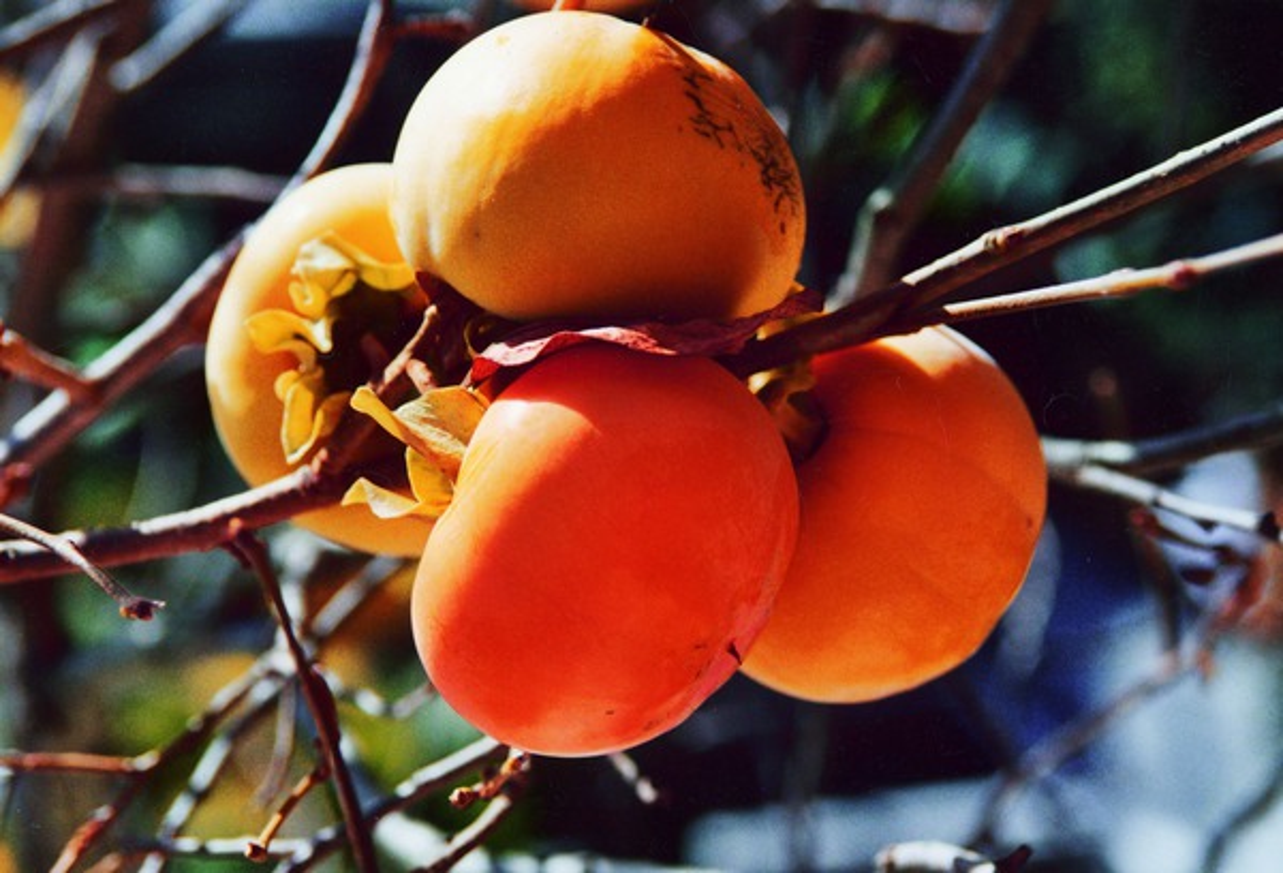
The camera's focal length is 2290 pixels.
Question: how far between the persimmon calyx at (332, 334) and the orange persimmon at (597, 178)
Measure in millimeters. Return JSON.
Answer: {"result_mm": 75}

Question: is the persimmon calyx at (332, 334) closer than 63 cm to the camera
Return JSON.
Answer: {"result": true}

